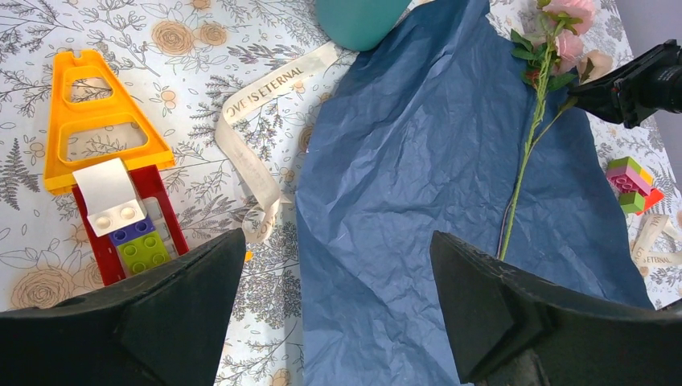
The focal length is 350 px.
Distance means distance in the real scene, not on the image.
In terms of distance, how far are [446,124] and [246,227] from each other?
0.280 metres

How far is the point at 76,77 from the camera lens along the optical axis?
0.310 metres

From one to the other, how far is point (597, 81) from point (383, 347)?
49.6 centimetres

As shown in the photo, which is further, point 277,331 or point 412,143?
point 412,143

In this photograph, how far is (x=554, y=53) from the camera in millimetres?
545

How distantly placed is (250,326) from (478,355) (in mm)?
276

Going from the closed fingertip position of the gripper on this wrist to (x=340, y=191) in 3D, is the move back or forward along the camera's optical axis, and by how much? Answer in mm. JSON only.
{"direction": "forward", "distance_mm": 206}

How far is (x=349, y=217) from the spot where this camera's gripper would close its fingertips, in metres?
0.233

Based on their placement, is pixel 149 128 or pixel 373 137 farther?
pixel 373 137

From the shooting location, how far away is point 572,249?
0.509m

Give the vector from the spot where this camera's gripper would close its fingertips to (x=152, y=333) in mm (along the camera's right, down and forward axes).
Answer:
(-41, 12, -72)

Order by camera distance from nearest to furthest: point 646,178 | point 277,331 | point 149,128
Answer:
point 149,128 < point 277,331 < point 646,178

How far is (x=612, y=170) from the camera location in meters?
0.582

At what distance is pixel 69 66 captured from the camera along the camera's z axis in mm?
302

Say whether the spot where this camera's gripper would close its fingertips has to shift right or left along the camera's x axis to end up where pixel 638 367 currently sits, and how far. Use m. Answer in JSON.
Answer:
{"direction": "right", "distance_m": 0.045}

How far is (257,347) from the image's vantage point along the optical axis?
1.078 feet

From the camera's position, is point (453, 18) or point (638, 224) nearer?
point (453, 18)

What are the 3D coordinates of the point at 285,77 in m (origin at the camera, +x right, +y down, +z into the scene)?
(-0.066, -0.136, 0.393)

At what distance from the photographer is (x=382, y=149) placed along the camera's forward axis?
1.220ft

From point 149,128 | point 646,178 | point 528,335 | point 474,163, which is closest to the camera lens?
point 528,335

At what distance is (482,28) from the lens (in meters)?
0.483

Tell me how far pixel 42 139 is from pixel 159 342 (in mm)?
317

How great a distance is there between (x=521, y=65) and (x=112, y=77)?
56.9 cm

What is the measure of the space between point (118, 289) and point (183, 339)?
2.2 centimetres

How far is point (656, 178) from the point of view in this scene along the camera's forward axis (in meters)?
0.645

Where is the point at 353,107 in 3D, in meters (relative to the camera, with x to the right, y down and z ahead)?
(0.012, -0.096, 0.372)

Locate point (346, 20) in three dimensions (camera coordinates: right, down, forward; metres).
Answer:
(0.004, -0.199, 0.389)
